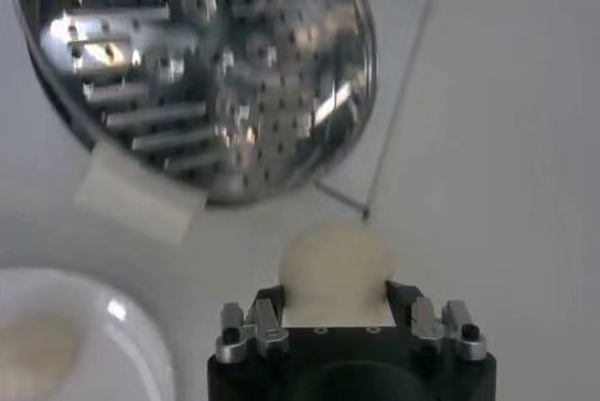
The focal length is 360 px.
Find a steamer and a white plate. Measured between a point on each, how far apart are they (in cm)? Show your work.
Steamer: at (203, 95), depth ≈ 35.0 cm
White plate: at (130, 355), depth ≈ 41.5 cm
Offset across the image ≈ 29.6 cm
Depth offset = 41.5 - 35.0 = 6.5 cm
Total distance = √(offset across the image² + depth offset²) = √(29.6² + 6.5²) = 30.3 cm
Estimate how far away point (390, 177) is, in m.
0.66
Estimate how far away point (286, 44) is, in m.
0.40
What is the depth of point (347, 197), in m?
0.61
